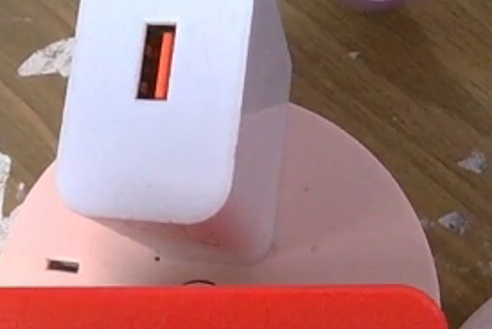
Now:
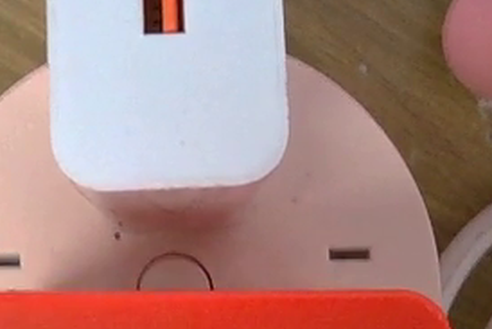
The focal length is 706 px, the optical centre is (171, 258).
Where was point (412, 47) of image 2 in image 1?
out of view
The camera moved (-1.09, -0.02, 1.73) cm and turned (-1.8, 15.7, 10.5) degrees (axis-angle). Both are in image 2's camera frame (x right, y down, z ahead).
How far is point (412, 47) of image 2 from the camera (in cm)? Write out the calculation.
Same point in image 1: out of view, so can't triangulate
Depth by eye ≈ 16.5 cm
